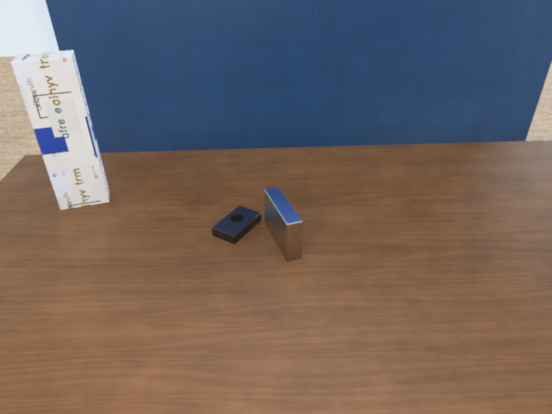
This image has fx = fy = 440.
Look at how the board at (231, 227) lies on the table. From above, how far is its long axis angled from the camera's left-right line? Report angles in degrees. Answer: Approximately 58°
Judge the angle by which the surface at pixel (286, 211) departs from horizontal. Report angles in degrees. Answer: Approximately 0°
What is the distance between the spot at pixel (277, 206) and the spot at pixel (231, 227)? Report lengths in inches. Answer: Approximately 2.9 inches
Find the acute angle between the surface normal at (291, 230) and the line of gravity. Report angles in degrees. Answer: Approximately 90°
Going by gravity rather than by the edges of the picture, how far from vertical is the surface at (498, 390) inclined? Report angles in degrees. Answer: Approximately 90°
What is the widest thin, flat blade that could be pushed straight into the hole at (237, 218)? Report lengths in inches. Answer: Approximately 0.7 inches
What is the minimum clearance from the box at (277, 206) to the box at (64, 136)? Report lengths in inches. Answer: Approximately 9.1 inches
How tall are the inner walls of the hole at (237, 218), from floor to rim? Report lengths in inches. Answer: Approximately 0.3 inches
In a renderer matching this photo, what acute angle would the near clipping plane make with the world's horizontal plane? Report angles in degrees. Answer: Approximately 57°
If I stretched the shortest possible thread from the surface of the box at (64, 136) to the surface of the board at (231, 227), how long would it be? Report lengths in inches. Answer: Approximately 7.0 inches
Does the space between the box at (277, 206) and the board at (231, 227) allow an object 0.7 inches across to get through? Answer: No
